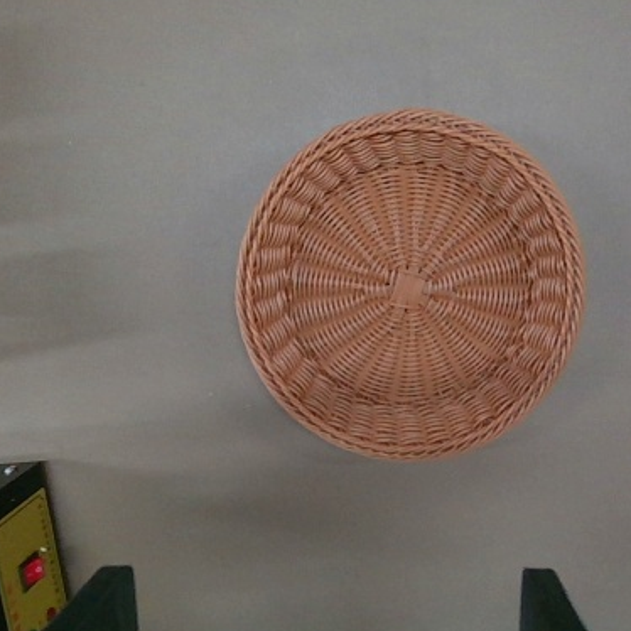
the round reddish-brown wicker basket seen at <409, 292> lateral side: Right
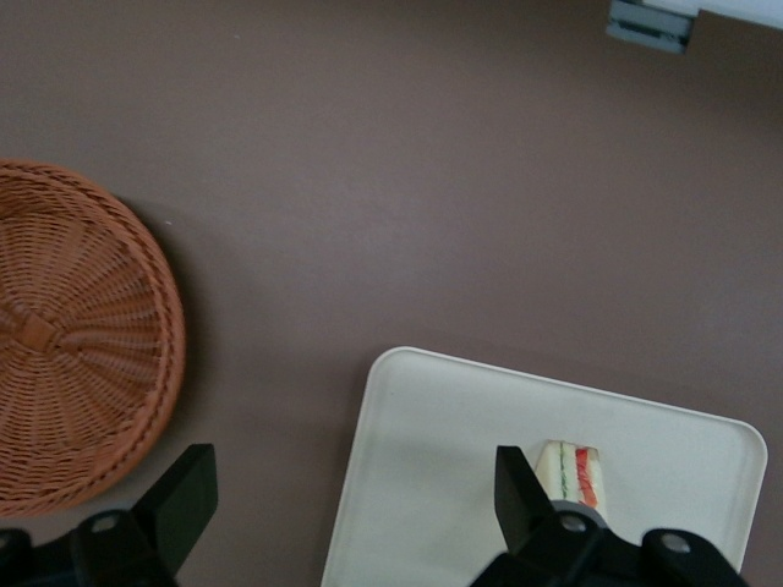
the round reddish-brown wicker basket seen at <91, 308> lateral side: Left
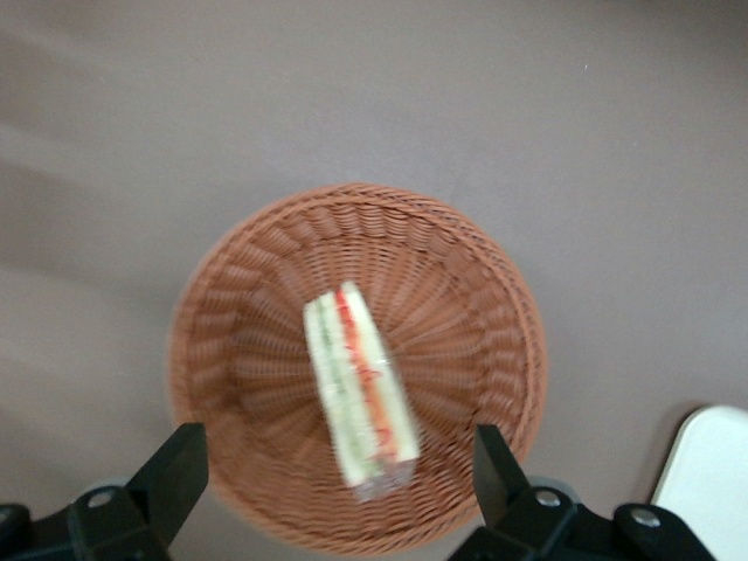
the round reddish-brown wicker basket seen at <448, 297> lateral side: Right
